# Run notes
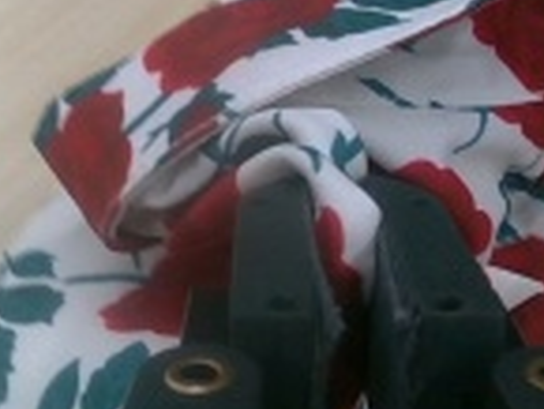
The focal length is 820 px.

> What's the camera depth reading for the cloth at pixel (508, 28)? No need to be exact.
Around 15cm
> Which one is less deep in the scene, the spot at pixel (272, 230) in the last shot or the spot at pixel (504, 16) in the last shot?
The spot at pixel (272, 230) in the last shot
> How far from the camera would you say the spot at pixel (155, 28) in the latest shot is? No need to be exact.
Around 25cm
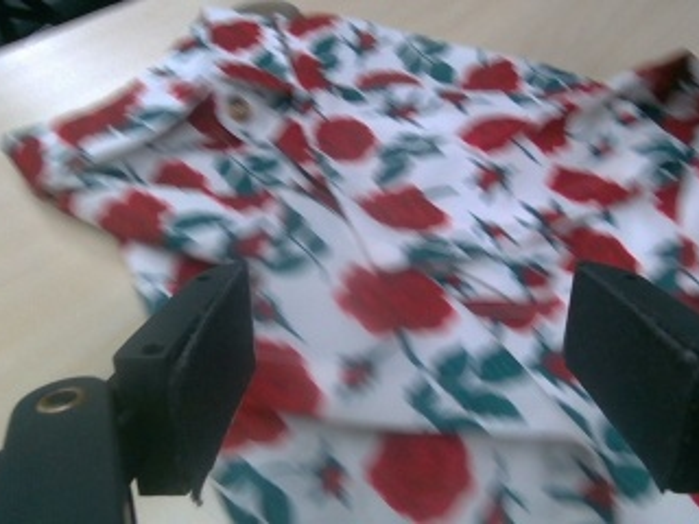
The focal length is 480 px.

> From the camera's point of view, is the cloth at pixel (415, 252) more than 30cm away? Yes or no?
No
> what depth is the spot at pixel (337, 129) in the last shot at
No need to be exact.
Around 23cm
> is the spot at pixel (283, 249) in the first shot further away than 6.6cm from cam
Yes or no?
Yes
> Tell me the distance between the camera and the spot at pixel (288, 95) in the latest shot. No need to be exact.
Around 24cm
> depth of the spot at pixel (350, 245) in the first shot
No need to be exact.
Around 9cm
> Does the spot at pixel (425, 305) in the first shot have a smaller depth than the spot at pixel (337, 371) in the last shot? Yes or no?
Yes
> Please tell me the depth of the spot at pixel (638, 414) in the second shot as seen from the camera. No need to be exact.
Around 8cm
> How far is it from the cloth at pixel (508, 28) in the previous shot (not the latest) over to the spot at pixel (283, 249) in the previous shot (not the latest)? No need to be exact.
Around 8cm
